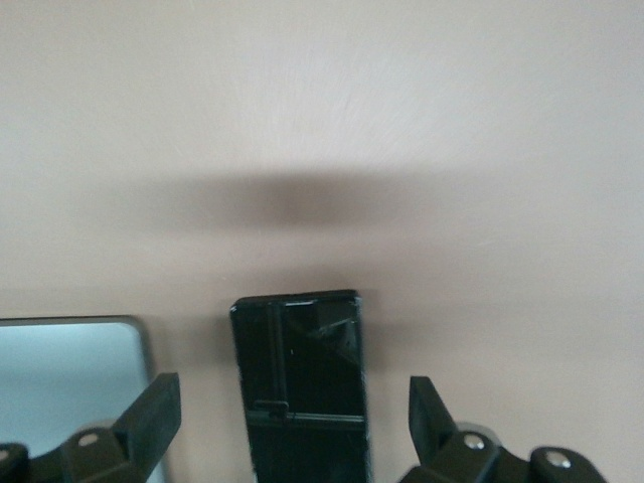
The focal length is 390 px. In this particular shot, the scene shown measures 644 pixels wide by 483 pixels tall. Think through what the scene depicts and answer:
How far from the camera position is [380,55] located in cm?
19.4

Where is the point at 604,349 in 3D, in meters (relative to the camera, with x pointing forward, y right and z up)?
(0.223, 0.162, -0.062)

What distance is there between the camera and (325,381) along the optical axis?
0.220 m

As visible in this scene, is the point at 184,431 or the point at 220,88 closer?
the point at 220,88

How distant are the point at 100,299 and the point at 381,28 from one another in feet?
0.700

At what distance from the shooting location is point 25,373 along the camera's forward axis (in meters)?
0.226

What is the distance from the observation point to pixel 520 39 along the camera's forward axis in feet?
0.627

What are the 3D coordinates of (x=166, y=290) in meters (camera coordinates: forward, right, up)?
(0.222, -0.091, -0.027)

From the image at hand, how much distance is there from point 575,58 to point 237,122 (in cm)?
17.3

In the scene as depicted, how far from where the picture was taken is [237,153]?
206 millimetres

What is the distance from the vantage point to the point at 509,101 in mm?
197

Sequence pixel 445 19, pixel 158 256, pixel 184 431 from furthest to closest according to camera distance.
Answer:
1. pixel 184 431
2. pixel 158 256
3. pixel 445 19

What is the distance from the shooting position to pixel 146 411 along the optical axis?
122 mm

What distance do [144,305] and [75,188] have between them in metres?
0.074

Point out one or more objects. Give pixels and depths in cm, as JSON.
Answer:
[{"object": "black phone", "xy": [298, 387], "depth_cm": 22.2}, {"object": "laptop", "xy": [70, 376], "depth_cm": 22.5}]

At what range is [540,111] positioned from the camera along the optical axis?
7.79 inches

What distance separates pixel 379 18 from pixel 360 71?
1.04 inches

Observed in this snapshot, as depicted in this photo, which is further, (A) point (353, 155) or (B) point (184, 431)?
(B) point (184, 431)
